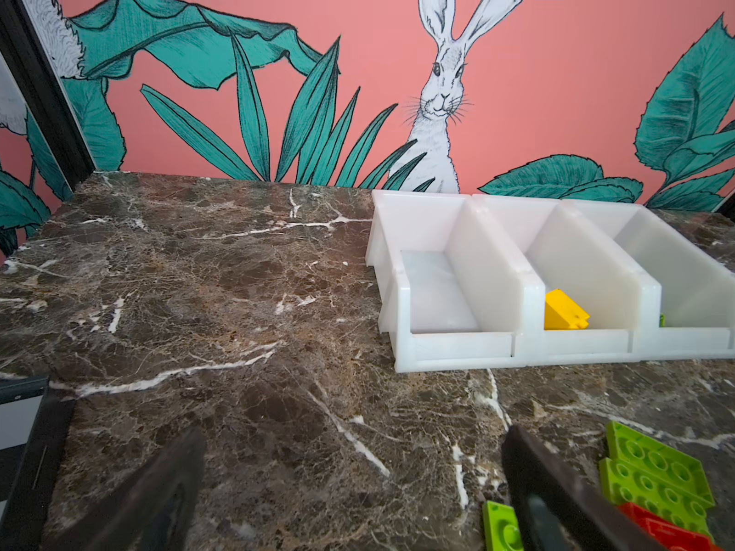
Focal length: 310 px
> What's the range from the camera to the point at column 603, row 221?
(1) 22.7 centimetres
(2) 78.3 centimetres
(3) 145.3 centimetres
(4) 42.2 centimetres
(4)
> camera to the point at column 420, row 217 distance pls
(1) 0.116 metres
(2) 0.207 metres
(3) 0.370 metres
(3)
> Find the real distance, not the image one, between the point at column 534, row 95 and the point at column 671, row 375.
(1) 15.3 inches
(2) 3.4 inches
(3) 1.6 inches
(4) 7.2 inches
(1)
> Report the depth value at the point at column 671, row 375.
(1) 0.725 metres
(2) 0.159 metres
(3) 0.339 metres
(3)
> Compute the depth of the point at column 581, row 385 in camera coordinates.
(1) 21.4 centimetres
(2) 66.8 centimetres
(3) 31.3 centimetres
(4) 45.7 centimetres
(3)
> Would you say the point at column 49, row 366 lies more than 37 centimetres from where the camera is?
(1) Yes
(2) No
(2)
